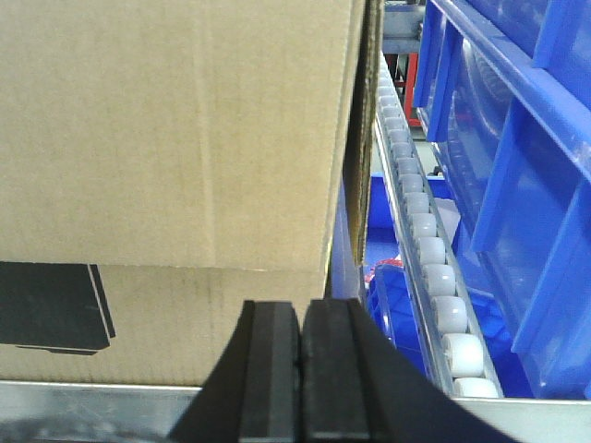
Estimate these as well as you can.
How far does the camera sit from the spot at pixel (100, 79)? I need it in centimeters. 15.9
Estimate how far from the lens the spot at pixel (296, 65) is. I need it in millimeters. 157
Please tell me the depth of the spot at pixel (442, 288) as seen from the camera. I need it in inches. 15.8
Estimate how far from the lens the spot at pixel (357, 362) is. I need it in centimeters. 8.6
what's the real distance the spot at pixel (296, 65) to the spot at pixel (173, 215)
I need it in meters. 0.079
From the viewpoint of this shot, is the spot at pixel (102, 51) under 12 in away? yes
